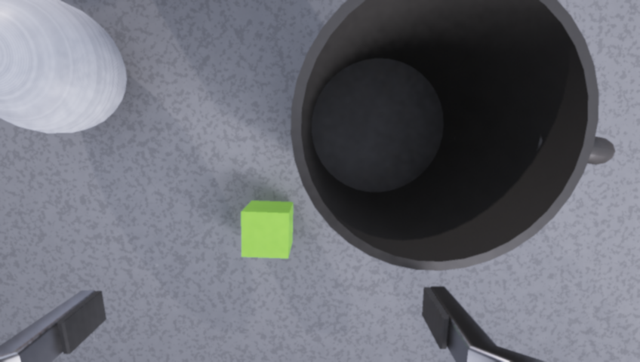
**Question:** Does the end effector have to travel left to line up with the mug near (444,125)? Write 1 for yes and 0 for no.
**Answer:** 0

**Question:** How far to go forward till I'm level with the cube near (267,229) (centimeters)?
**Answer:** 8.5 cm

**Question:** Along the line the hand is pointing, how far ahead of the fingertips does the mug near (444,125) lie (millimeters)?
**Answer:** 107 mm

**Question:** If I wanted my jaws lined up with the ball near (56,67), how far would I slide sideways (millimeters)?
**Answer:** 98 mm left

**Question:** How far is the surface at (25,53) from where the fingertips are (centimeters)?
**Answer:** 14.5 cm

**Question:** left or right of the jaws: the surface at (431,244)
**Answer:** Right

